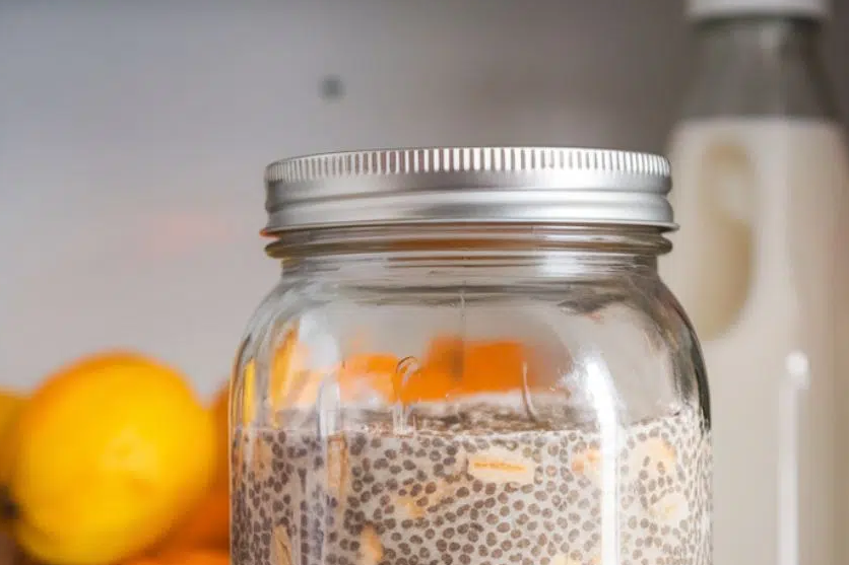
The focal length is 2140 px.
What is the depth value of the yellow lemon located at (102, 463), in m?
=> 0.576 metres
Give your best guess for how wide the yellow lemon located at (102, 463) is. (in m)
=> 0.063 metres
